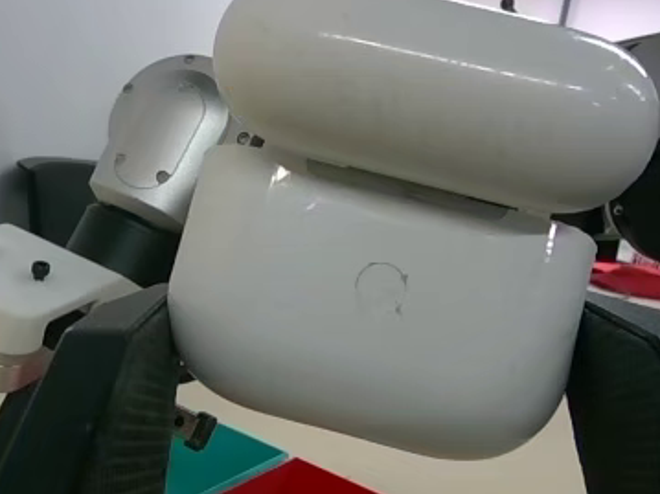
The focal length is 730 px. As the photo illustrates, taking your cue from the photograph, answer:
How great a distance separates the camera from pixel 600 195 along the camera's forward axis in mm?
83

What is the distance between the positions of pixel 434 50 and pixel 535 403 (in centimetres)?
4.2

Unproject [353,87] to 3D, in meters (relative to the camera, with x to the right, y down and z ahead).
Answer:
(0.003, -0.017, 0.079)

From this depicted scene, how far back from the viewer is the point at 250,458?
0.37m

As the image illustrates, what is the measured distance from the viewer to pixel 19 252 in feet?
0.77

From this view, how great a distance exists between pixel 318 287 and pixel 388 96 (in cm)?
2.4

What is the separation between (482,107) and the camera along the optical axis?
0.258ft

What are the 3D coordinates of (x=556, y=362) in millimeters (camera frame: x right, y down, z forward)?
(27, 14, 87)

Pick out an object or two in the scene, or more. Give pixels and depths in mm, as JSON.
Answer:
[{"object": "white case", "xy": [377, 292], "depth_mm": 87}]

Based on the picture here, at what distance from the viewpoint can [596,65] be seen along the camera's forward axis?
0.263 ft

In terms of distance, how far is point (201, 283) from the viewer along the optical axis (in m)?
0.09

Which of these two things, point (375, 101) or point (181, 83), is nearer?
point (375, 101)

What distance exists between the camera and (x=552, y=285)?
0.283ft

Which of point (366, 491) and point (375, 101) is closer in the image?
point (375, 101)

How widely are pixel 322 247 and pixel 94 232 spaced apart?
19.7cm

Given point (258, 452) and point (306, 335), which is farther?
point (258, 452)

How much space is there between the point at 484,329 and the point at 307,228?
24 millimetres

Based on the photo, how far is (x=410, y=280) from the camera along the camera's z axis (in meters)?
0.09
